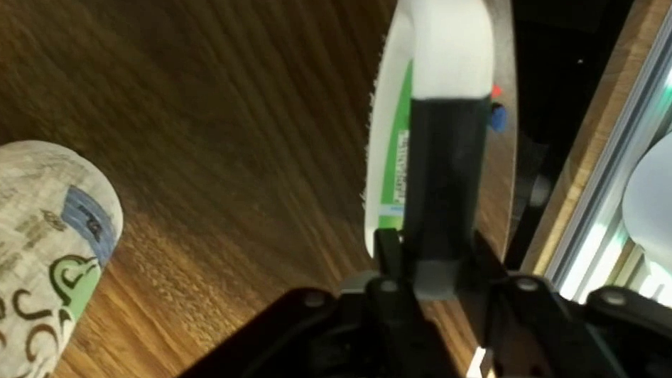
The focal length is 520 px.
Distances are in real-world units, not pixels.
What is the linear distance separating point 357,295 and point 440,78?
57 millimetres

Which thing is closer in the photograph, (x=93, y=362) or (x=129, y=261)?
(x=129, y=261)

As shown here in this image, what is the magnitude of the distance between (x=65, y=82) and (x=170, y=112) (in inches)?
1.55

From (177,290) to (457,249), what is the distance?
0.487 feet

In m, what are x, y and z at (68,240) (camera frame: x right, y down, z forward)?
(-0.090, 0.017, 0.175)

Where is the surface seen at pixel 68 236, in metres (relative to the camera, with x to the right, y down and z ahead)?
(-0.090, 0.016, 0.176)

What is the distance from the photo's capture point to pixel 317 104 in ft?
0.660

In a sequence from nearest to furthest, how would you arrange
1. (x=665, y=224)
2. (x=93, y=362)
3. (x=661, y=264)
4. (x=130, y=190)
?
(x=130, y=190) → (x=93, y=362) → (x=665, y=224) → (x=661, y=264)

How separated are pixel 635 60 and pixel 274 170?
378 millimetres

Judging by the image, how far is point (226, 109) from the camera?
7.97 inches

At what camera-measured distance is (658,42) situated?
433 millimetres

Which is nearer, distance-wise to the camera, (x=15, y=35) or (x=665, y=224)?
(x=15, y=35)

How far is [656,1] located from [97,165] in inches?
17.46

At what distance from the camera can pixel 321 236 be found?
8.97 inches

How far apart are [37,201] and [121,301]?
0.088m

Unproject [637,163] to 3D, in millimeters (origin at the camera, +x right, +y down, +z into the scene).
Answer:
(261, -22, 451)

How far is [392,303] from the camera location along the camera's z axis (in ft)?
0.390

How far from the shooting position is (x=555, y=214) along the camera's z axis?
0.505m

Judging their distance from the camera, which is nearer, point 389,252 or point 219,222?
point 389,252

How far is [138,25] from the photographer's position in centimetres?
18.7

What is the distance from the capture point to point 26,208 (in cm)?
16.6

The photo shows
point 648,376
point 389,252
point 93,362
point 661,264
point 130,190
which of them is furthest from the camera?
point 661,264

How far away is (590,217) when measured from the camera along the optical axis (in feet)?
1.577
